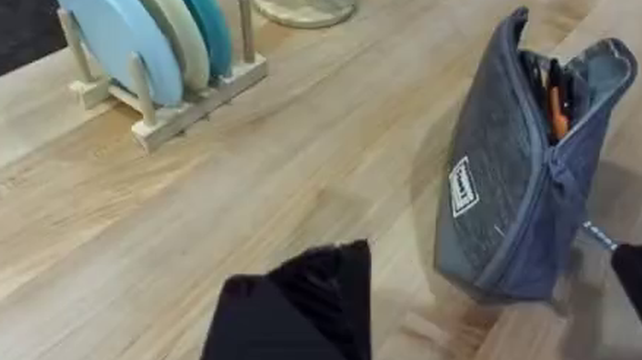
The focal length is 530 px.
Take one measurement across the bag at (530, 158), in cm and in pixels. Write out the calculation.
Real size ≈ 9.4 cm
Endpoints: (452, 145), (596, 170)
Size in pixels = √((596 − 452)² + (170 − 145)²) = 146 px
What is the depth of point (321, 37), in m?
0.500
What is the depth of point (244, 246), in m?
0.337
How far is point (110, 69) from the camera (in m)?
0.374
